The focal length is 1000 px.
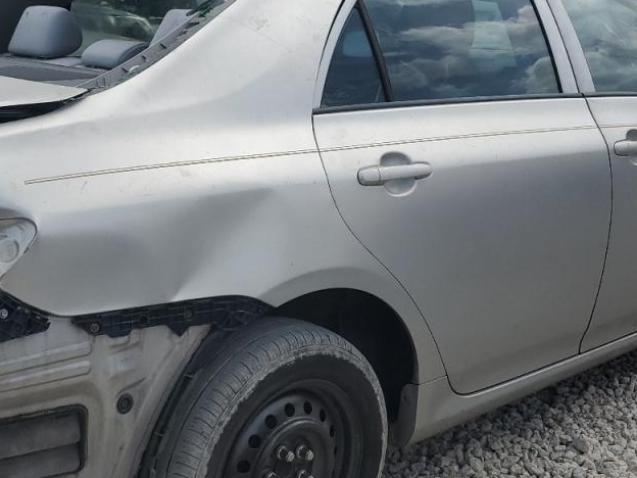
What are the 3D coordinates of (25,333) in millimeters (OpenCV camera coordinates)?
(-602, 194, 2026)

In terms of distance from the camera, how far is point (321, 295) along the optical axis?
103 inches

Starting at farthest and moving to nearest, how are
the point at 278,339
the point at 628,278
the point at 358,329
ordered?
1. the point at 628,278
2. the point at 358,329
3. the point at 278,339

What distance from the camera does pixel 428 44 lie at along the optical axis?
2953 millimetres

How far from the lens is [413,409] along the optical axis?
2.88m

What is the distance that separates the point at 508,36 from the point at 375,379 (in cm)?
125

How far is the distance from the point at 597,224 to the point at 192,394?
1.56 meters

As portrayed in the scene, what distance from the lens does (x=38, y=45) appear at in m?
3.22

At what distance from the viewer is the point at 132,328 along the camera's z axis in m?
2.16

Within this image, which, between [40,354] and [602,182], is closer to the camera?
[40,354]

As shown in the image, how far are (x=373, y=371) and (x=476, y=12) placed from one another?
1.21 metres

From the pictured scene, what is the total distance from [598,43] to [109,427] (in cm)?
222

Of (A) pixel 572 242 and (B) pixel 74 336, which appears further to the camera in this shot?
(A) pixel 572 242

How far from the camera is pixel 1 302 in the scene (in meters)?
1.99

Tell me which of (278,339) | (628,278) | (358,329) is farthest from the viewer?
(628,278)

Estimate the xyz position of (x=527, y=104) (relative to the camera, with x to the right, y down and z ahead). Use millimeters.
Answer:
(648, -418, 3129)

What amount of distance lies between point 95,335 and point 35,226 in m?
0.28

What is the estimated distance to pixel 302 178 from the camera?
2439mm

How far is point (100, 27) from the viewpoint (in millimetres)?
3493

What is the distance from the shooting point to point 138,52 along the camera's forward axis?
270cm

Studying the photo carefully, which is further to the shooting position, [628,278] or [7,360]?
[628,278]

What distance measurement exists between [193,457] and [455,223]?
3.23ft

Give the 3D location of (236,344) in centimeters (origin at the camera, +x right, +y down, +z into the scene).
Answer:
(-20, 25, 238)
